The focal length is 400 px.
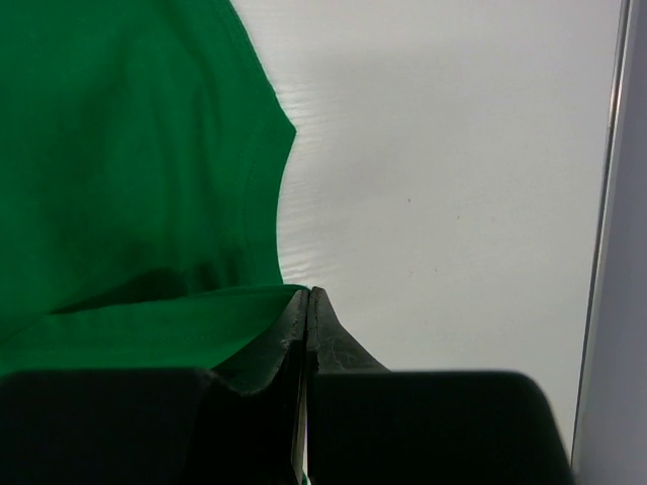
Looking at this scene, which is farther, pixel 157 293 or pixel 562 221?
pixel 562 221

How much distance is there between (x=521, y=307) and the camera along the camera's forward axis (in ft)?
1.038

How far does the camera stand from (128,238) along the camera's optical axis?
19.4cm

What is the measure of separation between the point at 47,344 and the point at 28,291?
0.027 meters

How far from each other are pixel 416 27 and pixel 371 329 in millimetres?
186

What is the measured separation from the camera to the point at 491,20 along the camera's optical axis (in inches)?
9.54

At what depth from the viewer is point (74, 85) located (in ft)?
0.555

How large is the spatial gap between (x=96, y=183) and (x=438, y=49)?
0.199 meters

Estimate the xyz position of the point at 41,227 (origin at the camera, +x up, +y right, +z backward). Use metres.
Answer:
(0.008, -0.127, -0.177)

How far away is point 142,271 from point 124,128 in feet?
0.226

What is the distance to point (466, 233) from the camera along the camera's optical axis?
277mm

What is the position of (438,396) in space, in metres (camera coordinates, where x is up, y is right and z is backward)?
(-0.012, 0.009, -0.032)

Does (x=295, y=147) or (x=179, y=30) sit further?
(x=295, y=147)

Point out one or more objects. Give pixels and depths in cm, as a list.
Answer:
- raised rail (604, 223): 33.6 cm
- green t-shirt (132, 182): 18.9 cm

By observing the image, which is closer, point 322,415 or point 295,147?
point 322,415

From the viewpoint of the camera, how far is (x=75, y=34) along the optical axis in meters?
0.165

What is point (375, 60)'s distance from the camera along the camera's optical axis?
0.726ft

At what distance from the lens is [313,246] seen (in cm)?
23.7
